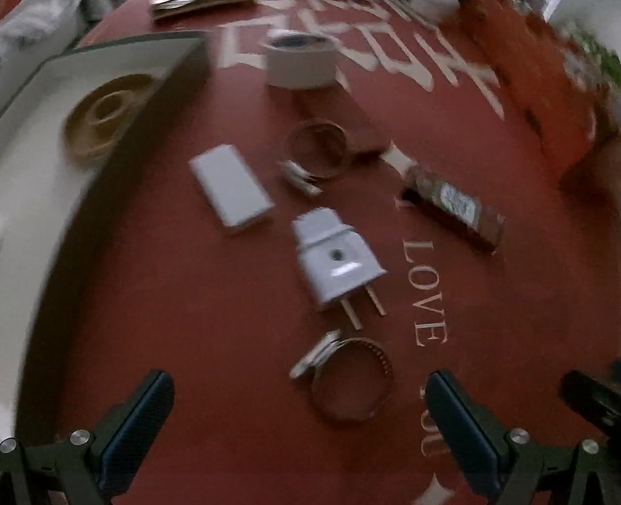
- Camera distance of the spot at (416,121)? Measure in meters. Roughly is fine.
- 0.19 m
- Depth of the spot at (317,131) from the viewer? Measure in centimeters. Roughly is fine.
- 16 cm
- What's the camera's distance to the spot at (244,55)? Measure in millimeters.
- 199 mm
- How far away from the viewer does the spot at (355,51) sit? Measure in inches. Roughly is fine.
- 9 in
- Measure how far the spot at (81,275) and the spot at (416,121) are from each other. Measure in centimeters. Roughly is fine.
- 23 cm
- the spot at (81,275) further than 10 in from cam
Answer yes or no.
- no
